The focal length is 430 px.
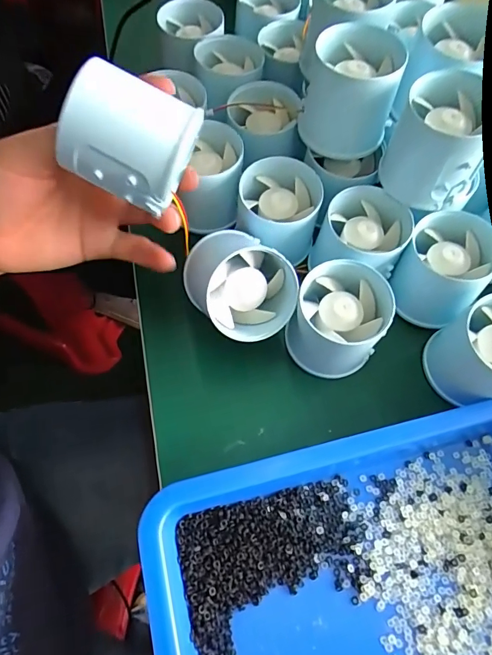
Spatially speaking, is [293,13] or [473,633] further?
[293,13]

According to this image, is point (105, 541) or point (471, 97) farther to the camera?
point (105, 541)

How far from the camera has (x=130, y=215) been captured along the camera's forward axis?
0.248 meters

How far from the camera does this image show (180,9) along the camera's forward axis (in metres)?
0.349

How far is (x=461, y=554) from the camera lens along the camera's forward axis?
224mm

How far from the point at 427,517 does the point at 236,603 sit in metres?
0.109

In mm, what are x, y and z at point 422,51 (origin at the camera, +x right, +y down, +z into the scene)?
(109, -170, 265)

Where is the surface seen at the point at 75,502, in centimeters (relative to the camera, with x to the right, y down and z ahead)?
(-15.0, 15.4, 37.9)

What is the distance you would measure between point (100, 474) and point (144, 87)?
0.320 metres

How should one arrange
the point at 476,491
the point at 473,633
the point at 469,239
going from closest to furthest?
the point at 473,633, the point at 476,491, the point at 469,239

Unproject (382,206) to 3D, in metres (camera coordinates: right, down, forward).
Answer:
(0.087, -0.077, 0.274)

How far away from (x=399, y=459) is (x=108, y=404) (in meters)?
0.297

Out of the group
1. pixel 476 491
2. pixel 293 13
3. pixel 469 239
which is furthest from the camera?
pixel 293 13

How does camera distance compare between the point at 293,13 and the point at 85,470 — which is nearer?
the point at 293,13

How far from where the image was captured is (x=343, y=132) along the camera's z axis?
257mm

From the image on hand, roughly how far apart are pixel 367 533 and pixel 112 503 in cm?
24.5

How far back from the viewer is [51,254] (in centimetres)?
24.2

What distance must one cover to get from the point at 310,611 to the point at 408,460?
3.70 inches

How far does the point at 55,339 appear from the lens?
0.934 meters

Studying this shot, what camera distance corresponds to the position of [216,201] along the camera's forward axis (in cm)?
28.8

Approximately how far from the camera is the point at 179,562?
214 millimetres

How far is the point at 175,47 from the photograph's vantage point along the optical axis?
1.070 ft

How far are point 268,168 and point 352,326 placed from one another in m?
0.115
